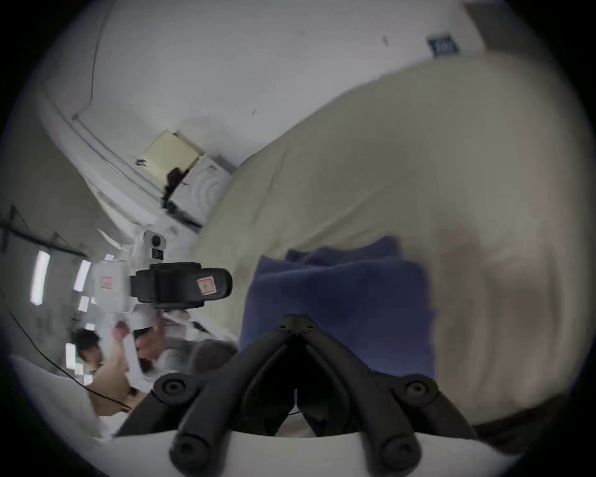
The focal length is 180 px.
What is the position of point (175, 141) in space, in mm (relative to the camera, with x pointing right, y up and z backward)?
(-1120, 896, -1200)

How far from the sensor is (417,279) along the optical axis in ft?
0.403

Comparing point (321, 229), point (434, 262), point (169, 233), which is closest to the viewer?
point (434, 262)

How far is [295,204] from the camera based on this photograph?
1.123ft

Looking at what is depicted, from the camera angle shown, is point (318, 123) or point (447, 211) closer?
point (447, 211)

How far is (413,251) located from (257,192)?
550 mm

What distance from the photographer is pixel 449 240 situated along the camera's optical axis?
0.115m

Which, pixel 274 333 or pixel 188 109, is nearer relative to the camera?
pixel 274 333

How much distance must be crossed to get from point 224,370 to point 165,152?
5.786ft

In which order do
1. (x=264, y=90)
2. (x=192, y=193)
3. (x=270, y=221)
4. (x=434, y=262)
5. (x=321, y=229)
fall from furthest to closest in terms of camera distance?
(x=192, y=193) → (x=264, y=90) → (x=270, y=221) → (x=321, y=229) → (x=434, y=262)

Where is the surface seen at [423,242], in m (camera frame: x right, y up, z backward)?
(0.114, -0.003, -0.133)

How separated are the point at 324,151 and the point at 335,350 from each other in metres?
0.389

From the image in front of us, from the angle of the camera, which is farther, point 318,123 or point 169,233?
point 169,233

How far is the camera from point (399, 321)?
11.5cm

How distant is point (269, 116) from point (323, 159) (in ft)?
3.335

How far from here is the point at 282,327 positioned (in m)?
0.092

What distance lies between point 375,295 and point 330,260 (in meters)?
0.079

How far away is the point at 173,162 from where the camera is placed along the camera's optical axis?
46.82 inches

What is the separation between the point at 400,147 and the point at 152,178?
2.450 meters

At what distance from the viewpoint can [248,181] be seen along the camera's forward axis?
82.5 cm

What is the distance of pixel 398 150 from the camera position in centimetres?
20.4

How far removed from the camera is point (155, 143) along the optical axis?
1.066 meters

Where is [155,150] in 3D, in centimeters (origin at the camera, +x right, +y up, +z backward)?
(-123.1, 76.5, -106.8)
